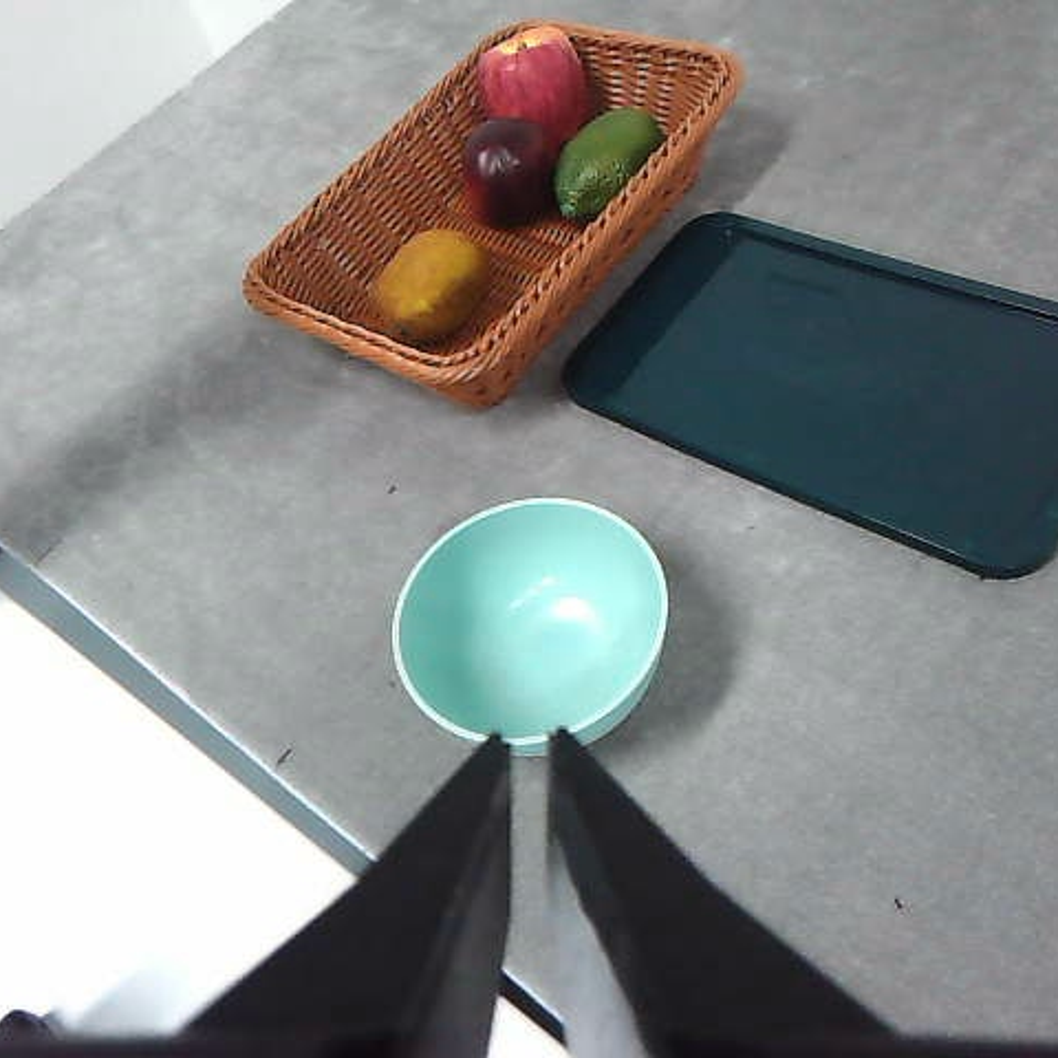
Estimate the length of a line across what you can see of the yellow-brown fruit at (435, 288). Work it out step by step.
Physical span ≈ 5.4 cm
Opposite edges: (395, 256), (469, 316)
Apparent span = sqrt((469 - 395)^2 + (316 - 256)^2) = 95 px
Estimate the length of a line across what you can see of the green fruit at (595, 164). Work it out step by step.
Physical span ≈ 7.7 cm
Opposite edges: (558, 208), (644, 110)
Apparent span = sqrt((644 - 558)^2 + (208 - 110)^2) = 130 px
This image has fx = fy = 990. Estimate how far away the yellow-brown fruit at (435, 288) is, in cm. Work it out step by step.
Depth = focal length * physical span / apparent span = 990 * 5.4 / 95 = 56.3 cm
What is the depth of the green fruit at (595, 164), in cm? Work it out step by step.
Depth = focal length * physical span / apparent span = 990 * 7.7 / 130 = 58.6 cm
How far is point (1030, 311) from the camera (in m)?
0.510
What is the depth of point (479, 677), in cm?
45.0
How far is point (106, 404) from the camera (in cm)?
64.3
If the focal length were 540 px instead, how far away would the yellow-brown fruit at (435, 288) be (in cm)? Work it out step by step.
Depth = focal length * physical span / apparent span = 540 * 5.4 / 95 = 30.7 cm
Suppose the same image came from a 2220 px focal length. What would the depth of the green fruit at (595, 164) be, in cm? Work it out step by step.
Depth = focal length * physical span / apparent span = 2220 * 7.7 / 130 = 131.5 cm
